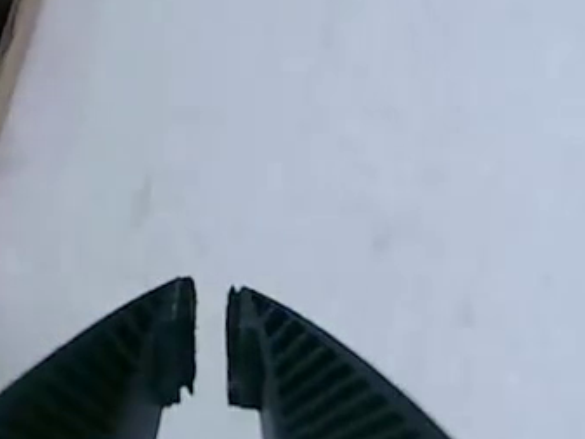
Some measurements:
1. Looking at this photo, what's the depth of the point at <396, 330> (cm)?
22.3 centimeters
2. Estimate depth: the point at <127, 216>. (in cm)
21.2 centimeters
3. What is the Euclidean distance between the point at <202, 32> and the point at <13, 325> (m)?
0.097 meters
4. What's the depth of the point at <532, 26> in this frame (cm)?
20.8 centimeters
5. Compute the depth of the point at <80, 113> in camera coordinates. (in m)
0.205 meters
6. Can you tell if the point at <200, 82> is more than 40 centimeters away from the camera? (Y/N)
N
